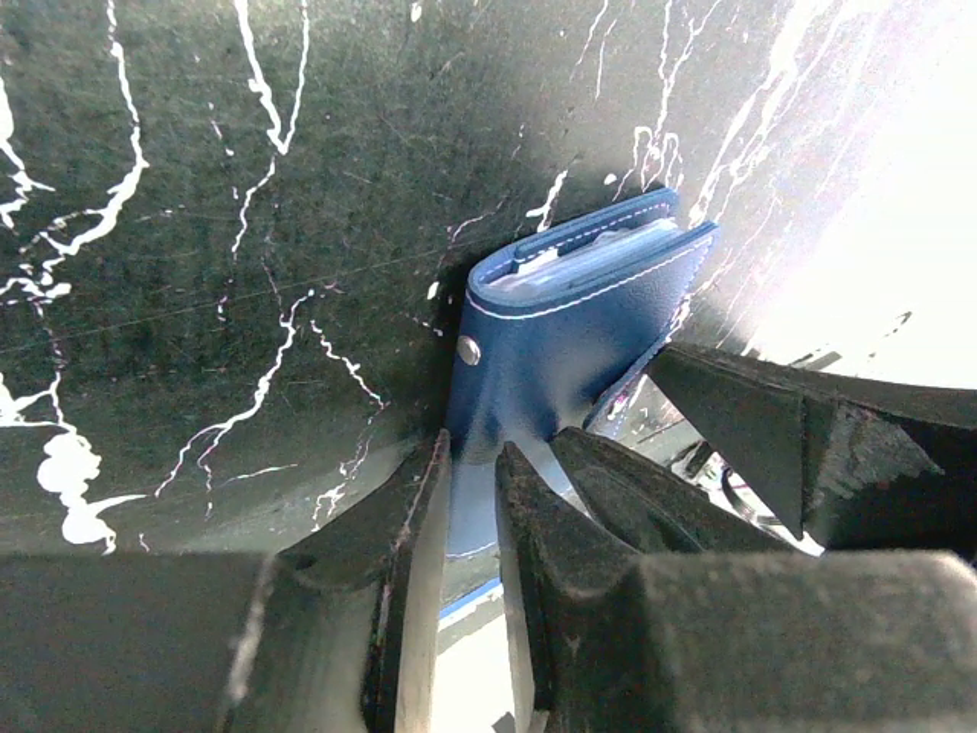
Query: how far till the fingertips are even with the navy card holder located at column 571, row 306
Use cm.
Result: Approx. 1.1 centimeters.
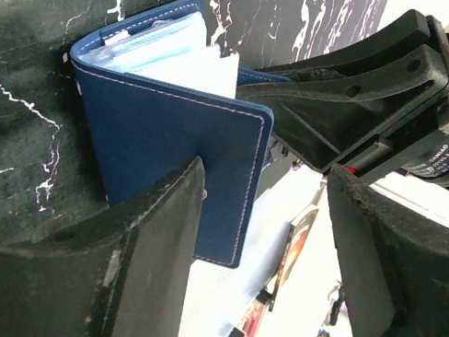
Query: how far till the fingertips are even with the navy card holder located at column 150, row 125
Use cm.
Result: Approx. 0.6 centimeters.
